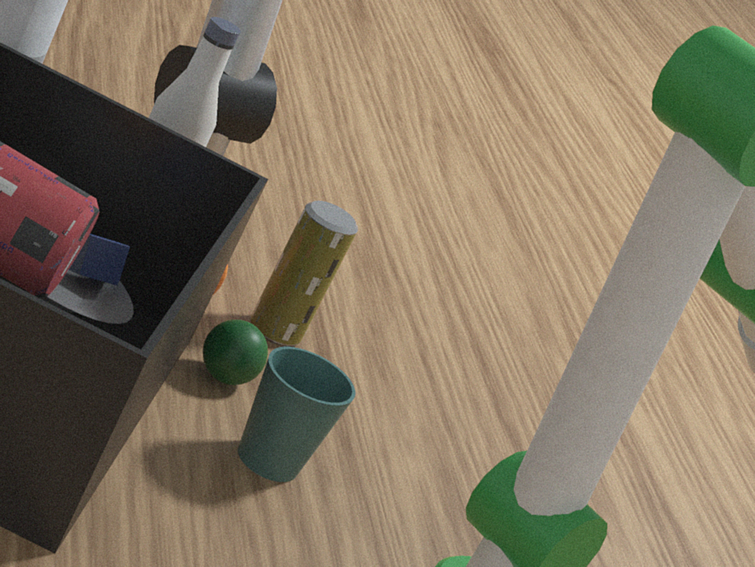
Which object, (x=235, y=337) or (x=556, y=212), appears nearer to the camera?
(x=235, y=337)

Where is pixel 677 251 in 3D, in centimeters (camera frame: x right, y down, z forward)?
(19.9, -2.1, 114.0)

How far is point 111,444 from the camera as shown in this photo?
1200 millimetres

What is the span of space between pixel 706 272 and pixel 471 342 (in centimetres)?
48.6

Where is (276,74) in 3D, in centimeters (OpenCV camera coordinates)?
(-13.2, -27.3, 224.8)

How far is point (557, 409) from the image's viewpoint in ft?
4.05

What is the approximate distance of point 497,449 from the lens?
162.5 cm

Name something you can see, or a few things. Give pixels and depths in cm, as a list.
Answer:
- ball (234, 352): 146.6 cm
- can (304, 272): 156.8 cm

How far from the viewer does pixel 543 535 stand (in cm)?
125.8

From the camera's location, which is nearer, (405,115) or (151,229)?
(151,229)

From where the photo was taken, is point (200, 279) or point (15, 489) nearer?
point (15, 489)

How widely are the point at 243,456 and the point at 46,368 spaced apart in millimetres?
296

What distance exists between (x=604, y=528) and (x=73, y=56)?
975 mm

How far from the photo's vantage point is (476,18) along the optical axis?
2955 millimetres

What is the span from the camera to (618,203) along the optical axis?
7.982ft

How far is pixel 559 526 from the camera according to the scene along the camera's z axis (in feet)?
4.13

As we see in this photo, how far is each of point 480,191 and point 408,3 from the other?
0.71 meters

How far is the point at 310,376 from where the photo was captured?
1425 mm
